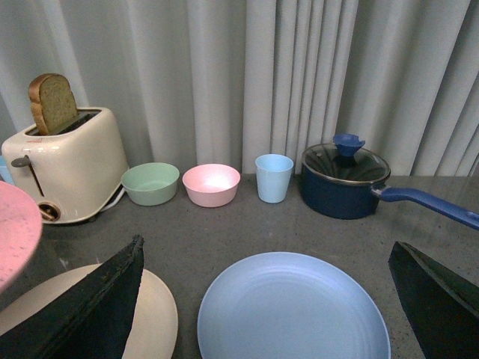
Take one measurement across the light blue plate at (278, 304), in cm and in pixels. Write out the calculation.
True size ≈ 22.1 cm
Opposite edges: (200, 305), (375, 305)
Size in the image = 375 − 200 = 175 px
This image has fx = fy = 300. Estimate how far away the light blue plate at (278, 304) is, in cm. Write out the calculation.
Depth = focal length × true size ÷ size in the image = 300 × 22.1 ÷ 175 = 37.9 cm
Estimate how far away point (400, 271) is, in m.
0.094
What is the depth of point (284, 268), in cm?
44.2
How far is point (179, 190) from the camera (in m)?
0.648
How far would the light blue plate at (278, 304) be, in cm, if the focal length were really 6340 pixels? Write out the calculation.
Depth = focal length × true size ÷ size in the image = 6340 × 22.1 ÷ 175 = 800.7 cm
